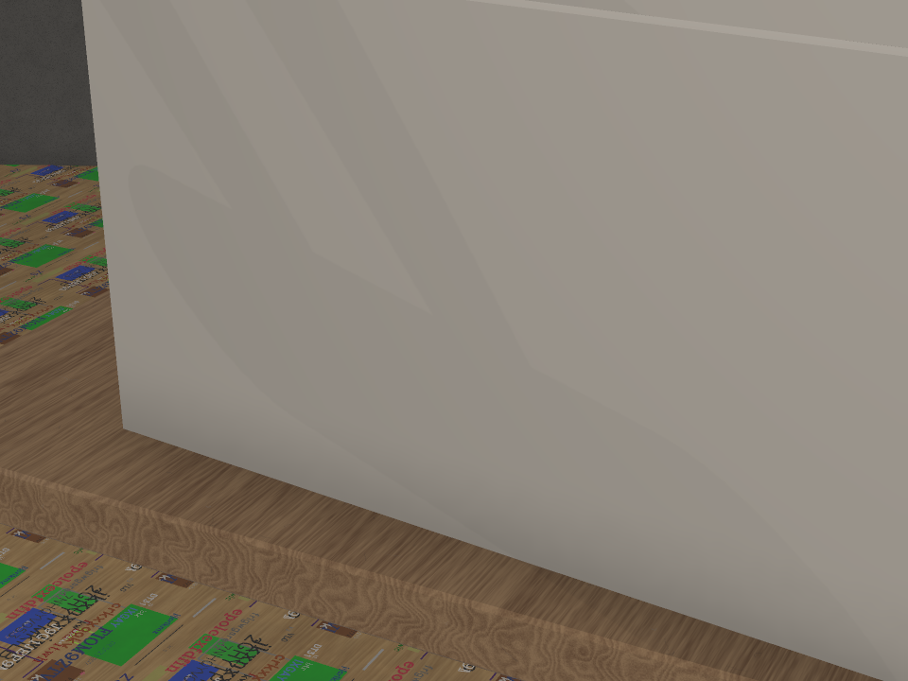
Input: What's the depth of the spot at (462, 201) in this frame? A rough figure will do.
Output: roughly 58 cm
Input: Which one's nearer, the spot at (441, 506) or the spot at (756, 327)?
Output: the spot at (756, 327)
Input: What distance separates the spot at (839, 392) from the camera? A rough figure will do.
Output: roughly 52 cm
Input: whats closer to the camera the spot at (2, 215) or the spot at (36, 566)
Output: the spot at (36, 566)
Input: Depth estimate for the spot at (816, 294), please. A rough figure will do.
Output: roughly 52 cm
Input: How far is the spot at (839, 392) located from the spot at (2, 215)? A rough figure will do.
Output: roughly 294 cm
